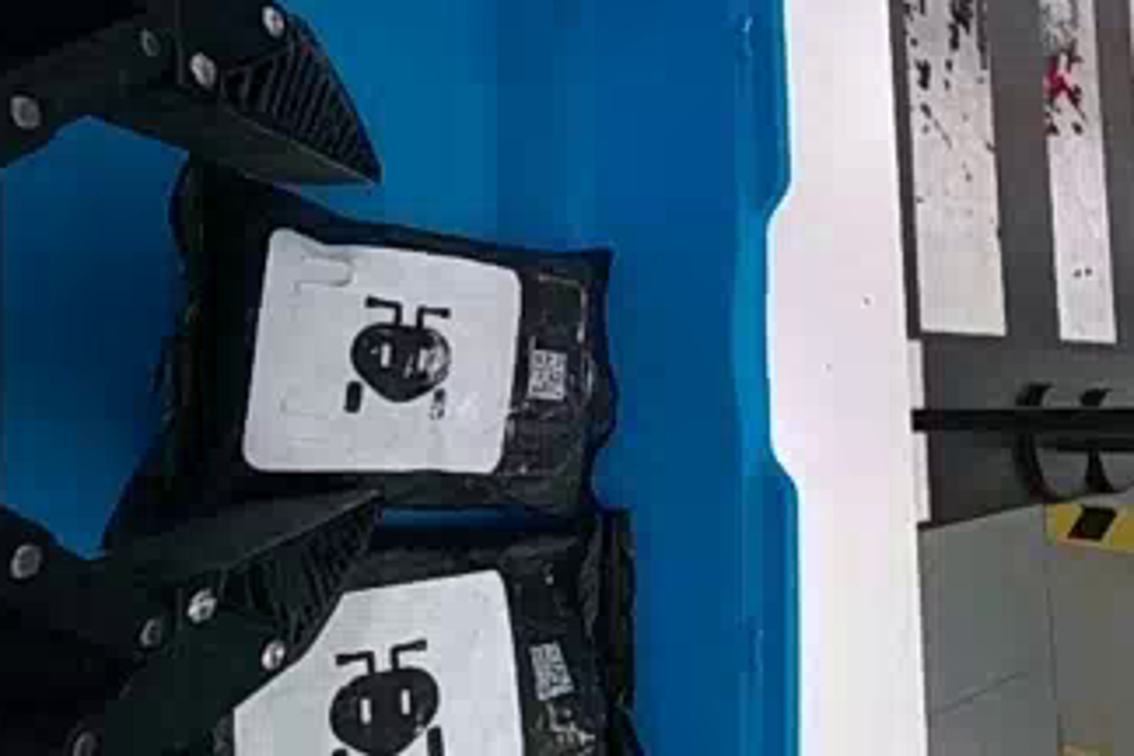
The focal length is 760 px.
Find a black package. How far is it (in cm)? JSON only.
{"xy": [390, 362], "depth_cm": 20.0}
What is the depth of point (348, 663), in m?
0.18
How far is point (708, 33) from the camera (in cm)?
23.7
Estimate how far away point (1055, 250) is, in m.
2.20
